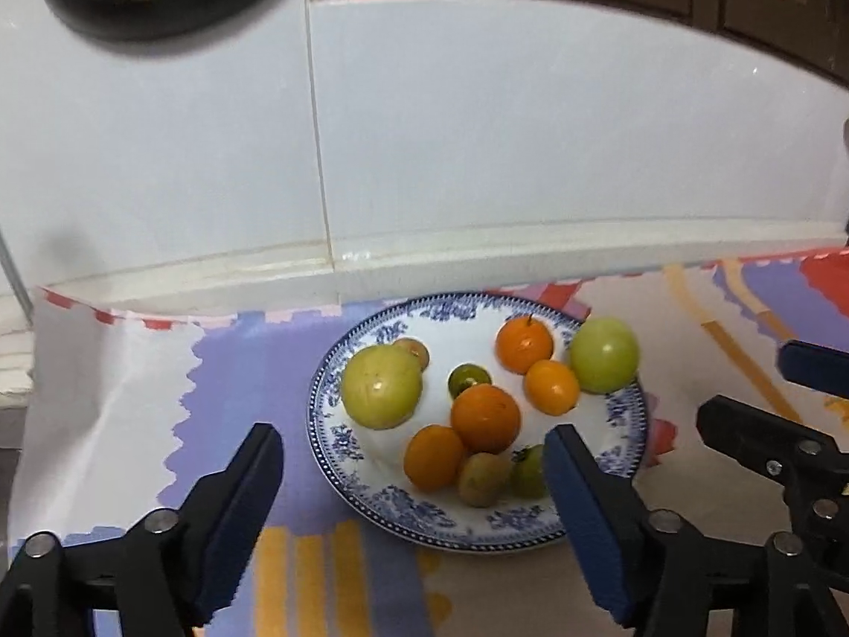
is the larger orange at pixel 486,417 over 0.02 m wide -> yes
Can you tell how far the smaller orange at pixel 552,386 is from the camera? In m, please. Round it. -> roughly 0.27 m
